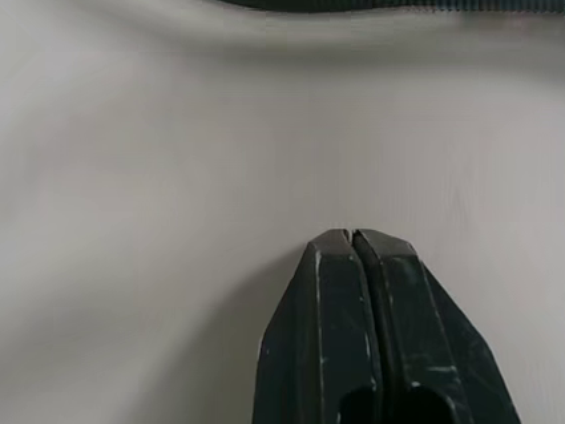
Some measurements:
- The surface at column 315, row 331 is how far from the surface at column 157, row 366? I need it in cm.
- ~4.4cm.
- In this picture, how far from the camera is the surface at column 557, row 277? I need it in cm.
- ~10.0cm.
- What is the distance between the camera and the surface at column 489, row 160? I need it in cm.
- ~11.0cm.
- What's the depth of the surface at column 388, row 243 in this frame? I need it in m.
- ~0.085m.
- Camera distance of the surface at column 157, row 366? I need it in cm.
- ~9.8cm.
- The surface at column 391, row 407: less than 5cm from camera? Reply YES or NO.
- NO.
